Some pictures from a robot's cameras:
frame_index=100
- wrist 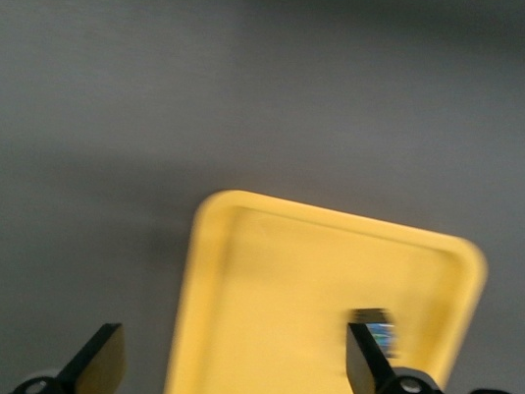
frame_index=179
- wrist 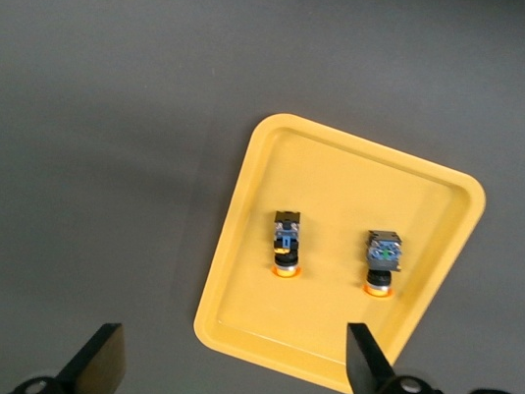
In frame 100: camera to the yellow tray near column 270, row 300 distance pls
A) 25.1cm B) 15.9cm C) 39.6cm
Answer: C
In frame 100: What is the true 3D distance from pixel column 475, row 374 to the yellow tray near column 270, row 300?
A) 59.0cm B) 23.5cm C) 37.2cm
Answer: B
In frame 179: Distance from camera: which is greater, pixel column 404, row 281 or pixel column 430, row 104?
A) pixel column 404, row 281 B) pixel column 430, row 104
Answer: A
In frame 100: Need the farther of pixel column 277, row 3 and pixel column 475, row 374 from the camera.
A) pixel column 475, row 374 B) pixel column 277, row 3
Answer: A
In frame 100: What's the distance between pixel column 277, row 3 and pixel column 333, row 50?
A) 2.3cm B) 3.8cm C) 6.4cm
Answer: C
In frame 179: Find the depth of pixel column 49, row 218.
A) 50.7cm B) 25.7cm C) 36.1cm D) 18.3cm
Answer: A
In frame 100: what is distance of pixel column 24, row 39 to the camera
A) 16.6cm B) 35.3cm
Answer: B
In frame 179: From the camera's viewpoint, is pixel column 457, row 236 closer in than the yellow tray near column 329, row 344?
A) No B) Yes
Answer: B
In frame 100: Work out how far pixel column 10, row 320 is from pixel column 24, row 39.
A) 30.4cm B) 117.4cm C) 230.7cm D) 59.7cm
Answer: A
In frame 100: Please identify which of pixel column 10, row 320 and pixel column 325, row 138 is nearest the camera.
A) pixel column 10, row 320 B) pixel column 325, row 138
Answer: B
